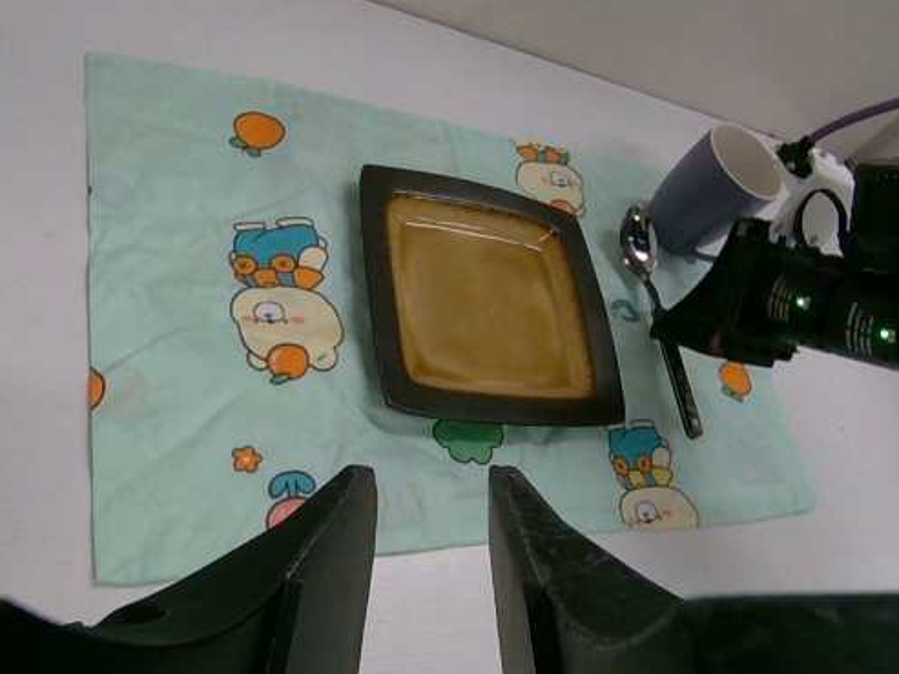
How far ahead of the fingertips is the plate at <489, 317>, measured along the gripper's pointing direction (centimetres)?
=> 29.6
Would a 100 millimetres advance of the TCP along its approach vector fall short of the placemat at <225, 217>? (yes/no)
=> yes
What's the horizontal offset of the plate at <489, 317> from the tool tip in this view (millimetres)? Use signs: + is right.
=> 32
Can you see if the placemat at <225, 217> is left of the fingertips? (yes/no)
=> yes
